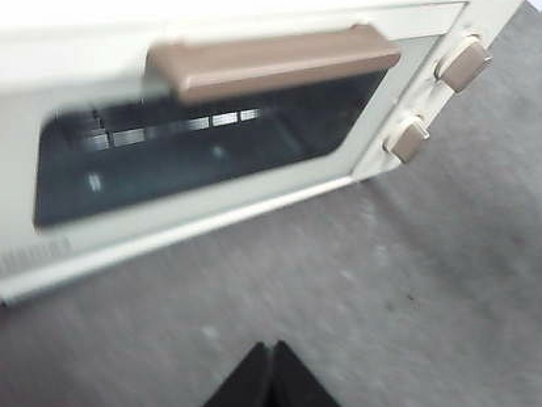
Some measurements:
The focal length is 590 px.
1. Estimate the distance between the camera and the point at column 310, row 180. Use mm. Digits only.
458
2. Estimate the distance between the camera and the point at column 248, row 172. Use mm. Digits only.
395
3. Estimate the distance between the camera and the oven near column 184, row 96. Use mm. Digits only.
245
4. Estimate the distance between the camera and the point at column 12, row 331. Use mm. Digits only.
350
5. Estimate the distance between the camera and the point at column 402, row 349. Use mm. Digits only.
440
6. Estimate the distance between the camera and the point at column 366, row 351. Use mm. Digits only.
429
